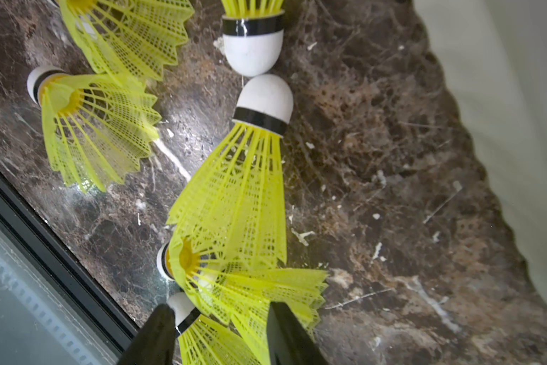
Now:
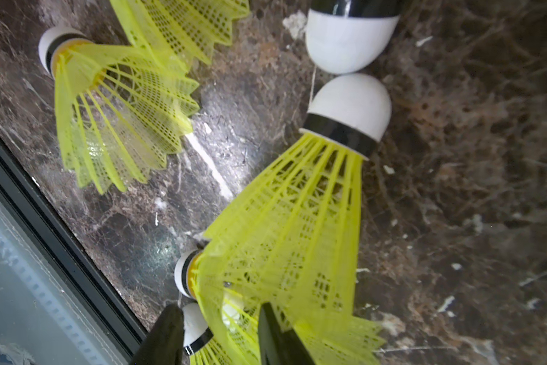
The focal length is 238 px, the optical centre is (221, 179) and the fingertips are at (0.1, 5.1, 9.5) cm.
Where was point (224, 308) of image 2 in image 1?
[200, 282]
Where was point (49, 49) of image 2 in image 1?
[35, 84]
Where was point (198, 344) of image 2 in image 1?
[184, 325]
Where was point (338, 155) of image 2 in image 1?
[262, 137]
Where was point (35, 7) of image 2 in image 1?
[22, 53]
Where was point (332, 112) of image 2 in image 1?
[248, 103]
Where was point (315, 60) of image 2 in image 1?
[234, 69]
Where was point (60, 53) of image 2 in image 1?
[44, 85]
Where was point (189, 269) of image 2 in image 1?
[167, 253]
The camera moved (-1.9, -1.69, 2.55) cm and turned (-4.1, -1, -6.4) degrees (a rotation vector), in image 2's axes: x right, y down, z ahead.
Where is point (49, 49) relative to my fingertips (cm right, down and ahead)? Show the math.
Same point in image 1: (35, 84)
Lens distortion: small
With the camera's turn undone = (35, 84) rotated by (4.1, 1, 6.4) degrees = (48, 44)
Parallax in y = 44 - 49 = -5 px, too small to triangulate
Depth by eye ≈ 11.0 cm
Right of the camera ≈ -8.0 cm
Down from the camera ≈ -5.6 cm
Offset = (right, down, depth) - fingertips = (-8.0, -5.6, 11.0) - (0.1, 5.1, 9.5) = (-8.1, -10.7, 1.5) cm
Between the fingers? no
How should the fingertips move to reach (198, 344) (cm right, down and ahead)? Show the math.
Same point in image 1: (184, 325)
Lens distortion: small
With the camera's turn undone = (184, 325) rotated by (4.1, 1, 6.4) degrees = (175, 298)
Parallax in y = 298 - 344 = -46 px
Pixels from centre = 298 - 179 = 119 px
Depth = (focal length * move down - pixels from centre * move ahead) / parallax = (238 * (-1.69) - 119 * 2.55) / (-46) = (-402.22 - 303.45) / (-46) = -705.67 / (-46) = 15.3 cm
Right of the camera ≈ -1.5 cm
Down from the camera ≈ 9.9 cm
Offset = (right, down, depth) - fingertips = (-1.5, 9.9, 15.3) - (0.1, 5.1, 9.5) = (-1.6, 4.8, 5.8) cm
Between the fingers? no
